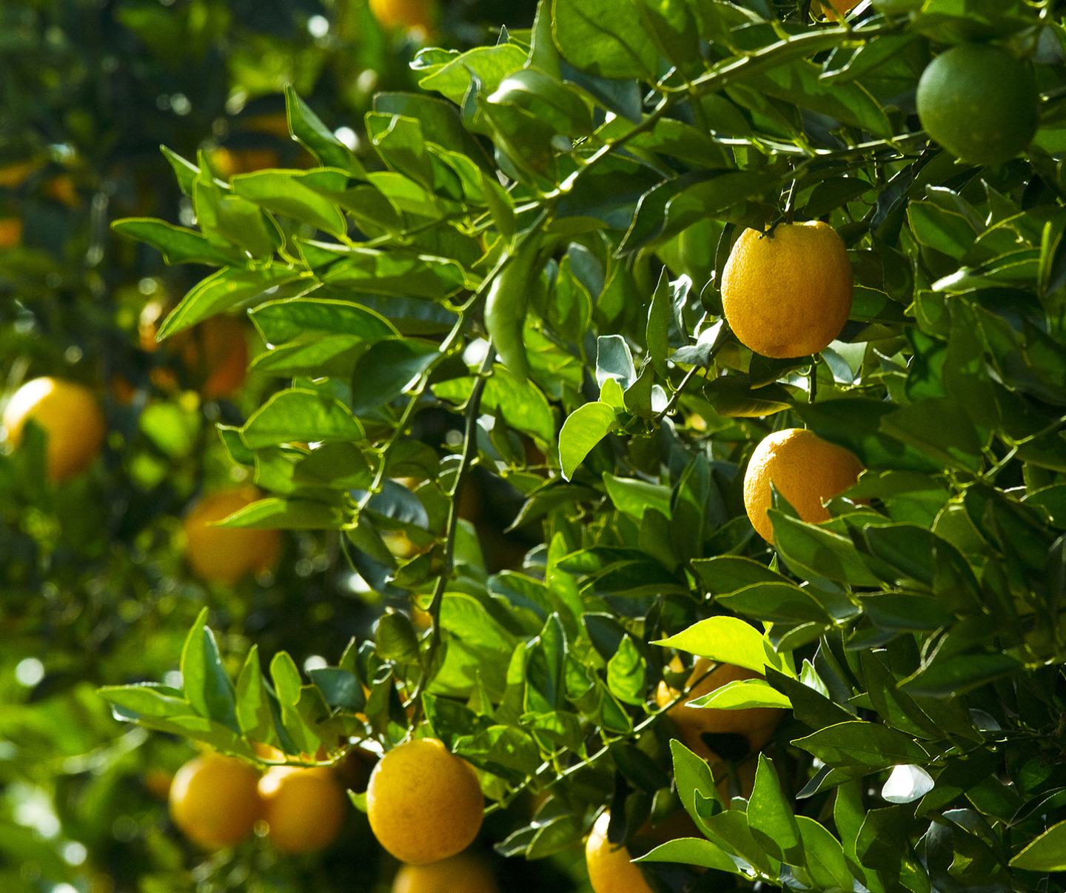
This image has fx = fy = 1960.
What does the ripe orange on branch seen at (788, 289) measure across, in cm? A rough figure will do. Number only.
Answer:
8
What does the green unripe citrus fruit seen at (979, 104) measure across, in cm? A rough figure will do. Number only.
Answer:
6
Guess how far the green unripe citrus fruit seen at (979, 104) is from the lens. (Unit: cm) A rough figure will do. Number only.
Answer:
94
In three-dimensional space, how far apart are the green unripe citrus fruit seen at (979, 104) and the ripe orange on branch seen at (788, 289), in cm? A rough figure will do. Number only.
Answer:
18
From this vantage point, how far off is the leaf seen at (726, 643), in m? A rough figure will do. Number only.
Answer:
1.15
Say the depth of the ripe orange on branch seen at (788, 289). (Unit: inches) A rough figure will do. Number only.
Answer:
43
